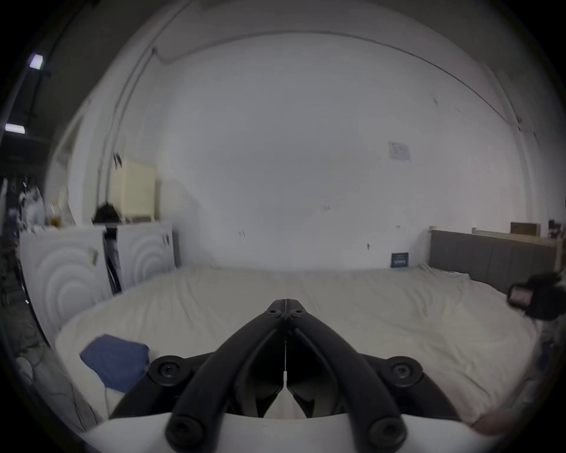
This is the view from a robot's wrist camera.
Input: Quick one: depth of the point at [257, 188]? Tell me briefly.
Output: 1255 mm from the camera.
Input: camera distance: the point at [355, 270] less than the point at [231, 352]?
Output: No
Input: For this image, determine the depth of the point at [410, 188]. Tell me briefly.
Output: Looks like 1135 mm.
Input: Which object has the greater depth, the point at [397, 153] or the point at [164, 190]? Tell me briefly.
Output: Farther: the point at [164, 190]
Input: Say how far the point at [410, 188] is from the point at [164, 190]. Tell me briefly.
Output: ~2243 mm
Input: From where this photo was taken, how far away is the point at [370, 209]? Tell me briefly.
Output: Roughly 1182 mm.
Input: How much is the distance from the point at [397, 153] to the point at [355, 270]? Tell me briefly.
Output: roughly 1052 mm
